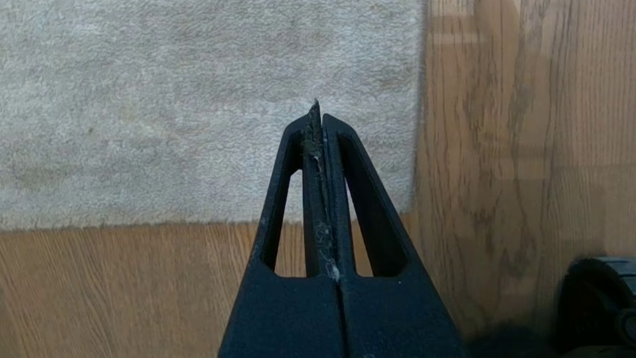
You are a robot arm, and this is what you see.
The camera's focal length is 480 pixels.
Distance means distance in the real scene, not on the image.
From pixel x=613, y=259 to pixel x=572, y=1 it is 262 millimetres.
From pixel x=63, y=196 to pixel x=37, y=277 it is 124 millimetres.
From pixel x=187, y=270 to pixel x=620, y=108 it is 502 millimetres.
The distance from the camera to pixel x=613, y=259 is 512 millimetres.
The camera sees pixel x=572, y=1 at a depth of 471 millimetres.
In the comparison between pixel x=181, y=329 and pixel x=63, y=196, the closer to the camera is pixel x=63, y=196.
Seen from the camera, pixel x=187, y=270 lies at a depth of 553 millimetres.
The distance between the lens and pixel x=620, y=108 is 513 millimetres.
